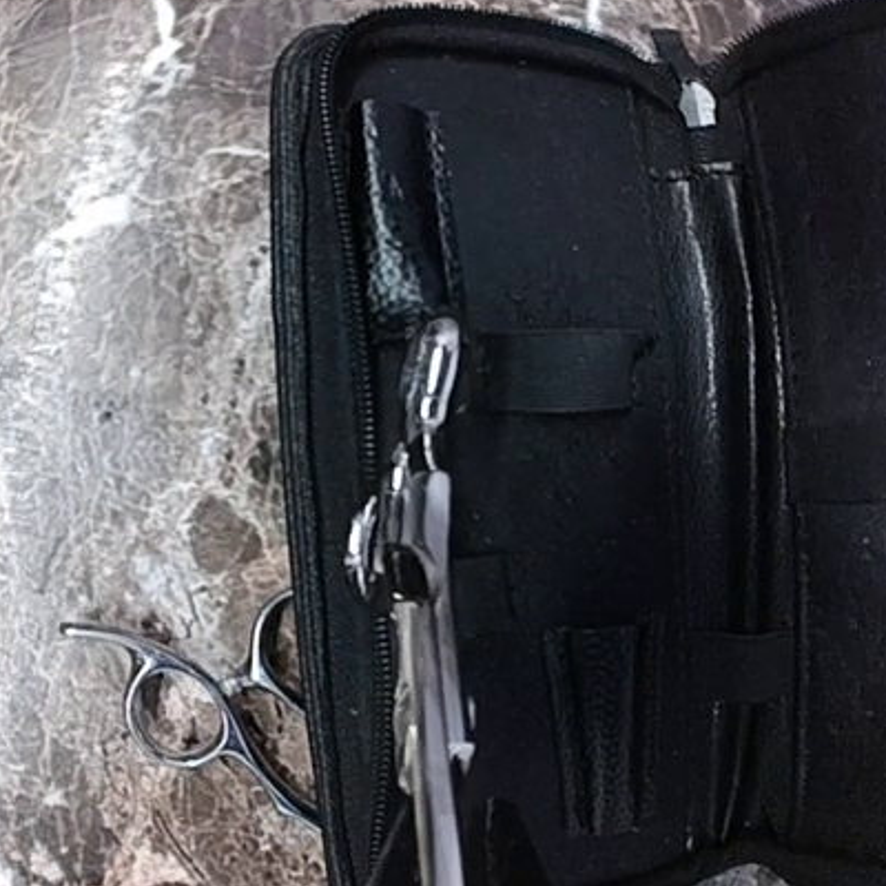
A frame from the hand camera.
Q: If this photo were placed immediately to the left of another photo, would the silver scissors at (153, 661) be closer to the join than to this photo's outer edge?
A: No.
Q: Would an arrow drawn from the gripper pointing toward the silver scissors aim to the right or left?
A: Left.
